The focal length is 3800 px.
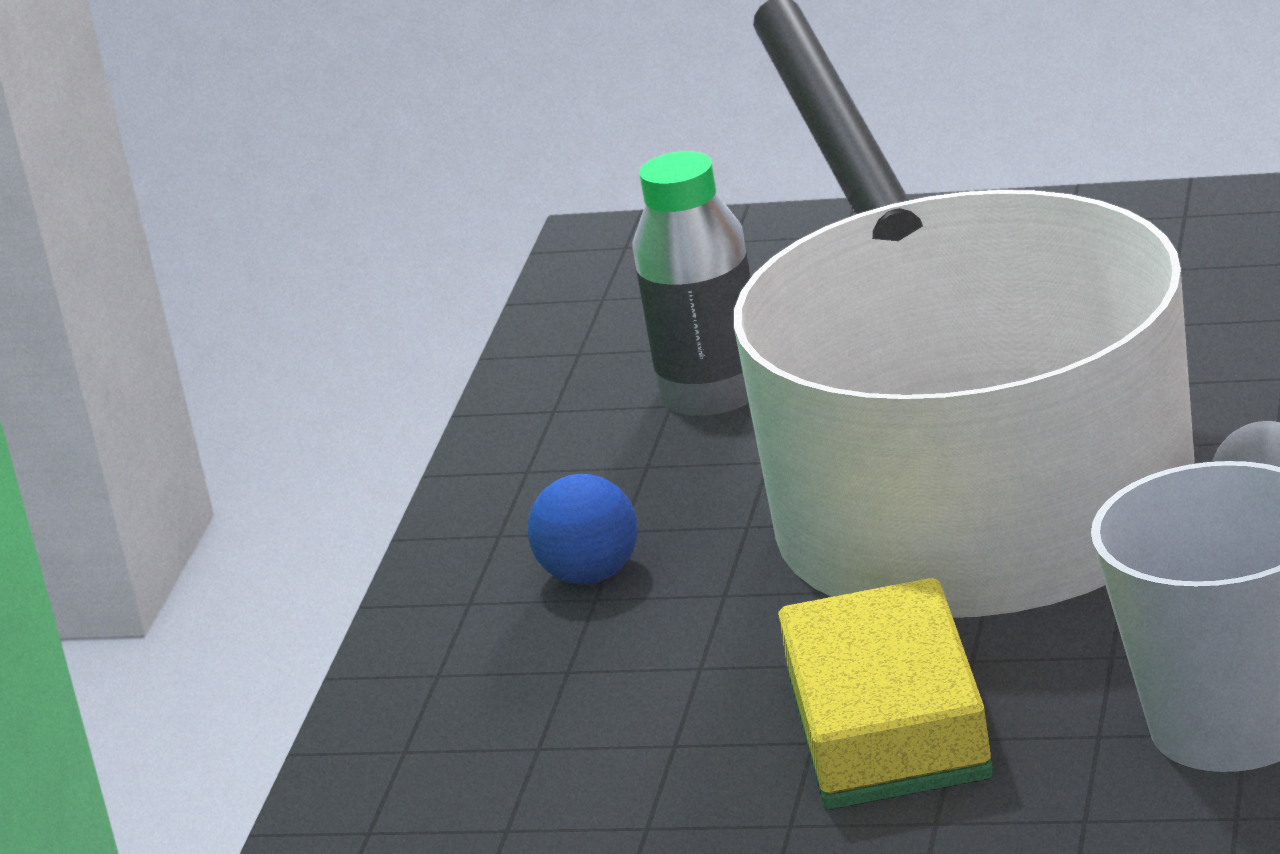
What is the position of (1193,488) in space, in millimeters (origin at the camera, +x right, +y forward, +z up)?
(193, 1322, -21)

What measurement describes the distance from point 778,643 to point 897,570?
0.052m

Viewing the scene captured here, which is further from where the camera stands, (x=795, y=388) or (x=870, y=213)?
(x=870, y=213)

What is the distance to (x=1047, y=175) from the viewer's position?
352.7 centimetres

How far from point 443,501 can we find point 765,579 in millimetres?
163

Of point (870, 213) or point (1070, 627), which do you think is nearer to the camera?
point (1070, 627)

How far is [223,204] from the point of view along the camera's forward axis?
3.769m

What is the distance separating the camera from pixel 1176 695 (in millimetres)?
1287

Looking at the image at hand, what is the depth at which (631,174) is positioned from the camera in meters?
3.677

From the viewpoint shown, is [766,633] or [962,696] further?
[766,633]

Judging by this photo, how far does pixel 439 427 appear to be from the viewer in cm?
327.9

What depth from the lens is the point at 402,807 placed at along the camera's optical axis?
1362 mm

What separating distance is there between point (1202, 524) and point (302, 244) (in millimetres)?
2396

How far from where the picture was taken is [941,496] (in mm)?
1389

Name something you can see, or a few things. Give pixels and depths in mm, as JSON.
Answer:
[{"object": "pot", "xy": [950, 326], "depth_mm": 1538}, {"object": "bottle", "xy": [690, 284], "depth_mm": 1557}]

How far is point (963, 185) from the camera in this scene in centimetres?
353.6

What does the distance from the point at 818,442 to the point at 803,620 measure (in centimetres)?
7.1

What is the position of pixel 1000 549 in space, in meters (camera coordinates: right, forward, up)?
(0.133, 1.398, -0.045)
